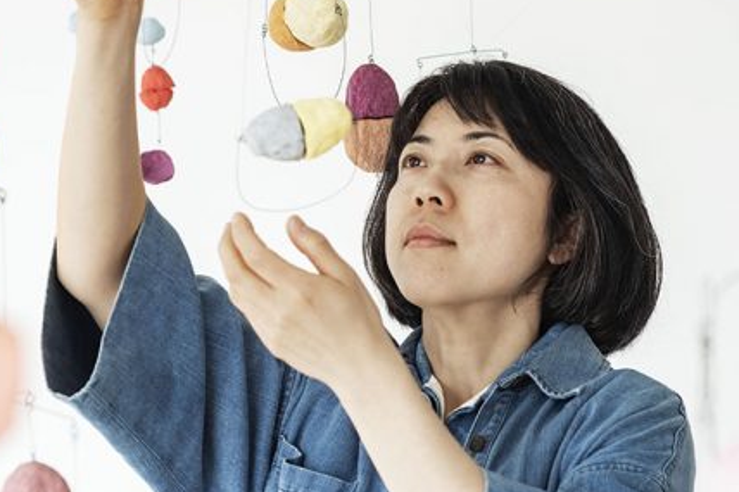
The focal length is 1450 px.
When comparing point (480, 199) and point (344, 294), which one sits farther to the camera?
point (480, 199)

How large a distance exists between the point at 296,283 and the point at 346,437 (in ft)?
0.72

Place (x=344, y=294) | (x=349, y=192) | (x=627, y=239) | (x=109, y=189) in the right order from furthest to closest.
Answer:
(x=349, y=192), (x=627, y=239), (x=109, y=189), (x=344, y=294)

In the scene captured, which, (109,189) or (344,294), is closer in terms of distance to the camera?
(344,294)

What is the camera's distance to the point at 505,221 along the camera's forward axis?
0.82 metres

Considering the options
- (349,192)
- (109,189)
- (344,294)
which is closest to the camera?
(344,294)

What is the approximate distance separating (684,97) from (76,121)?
0.76 metres

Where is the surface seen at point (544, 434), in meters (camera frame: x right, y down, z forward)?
(0.09, 0.10, 0.79)

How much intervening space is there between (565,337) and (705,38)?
0.60m

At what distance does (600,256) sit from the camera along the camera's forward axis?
87cm

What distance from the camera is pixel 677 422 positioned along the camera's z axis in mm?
760

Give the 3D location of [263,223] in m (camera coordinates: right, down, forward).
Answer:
(-0.10, -0.02, 1.38)

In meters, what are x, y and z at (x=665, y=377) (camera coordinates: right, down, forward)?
(0.28, 0.12, 1.36)

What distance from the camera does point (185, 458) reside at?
0.83m

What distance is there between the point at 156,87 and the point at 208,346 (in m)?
0.22

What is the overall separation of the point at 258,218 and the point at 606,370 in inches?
24.2

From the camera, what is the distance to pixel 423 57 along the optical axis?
1.27 meters

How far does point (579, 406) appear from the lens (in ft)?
2.61

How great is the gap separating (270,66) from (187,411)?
23.9 inches

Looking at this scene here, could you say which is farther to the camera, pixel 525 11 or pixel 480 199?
pixel 525 11

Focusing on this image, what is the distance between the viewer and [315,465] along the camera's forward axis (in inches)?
32.8

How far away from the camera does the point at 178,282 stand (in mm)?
799

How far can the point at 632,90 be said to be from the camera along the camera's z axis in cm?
135
